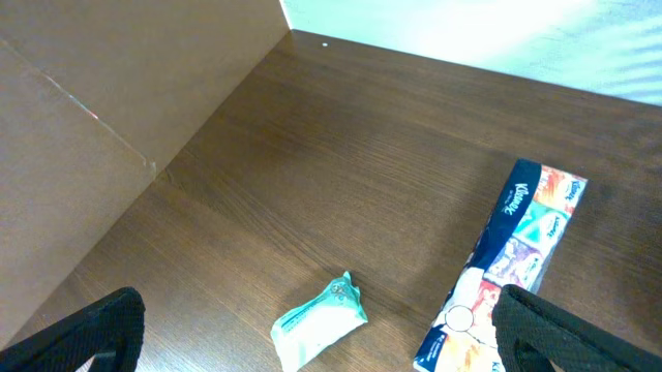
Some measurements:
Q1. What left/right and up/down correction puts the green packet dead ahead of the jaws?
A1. Left by 17 mm, down by 228 mm

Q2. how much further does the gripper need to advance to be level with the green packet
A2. 196 mm

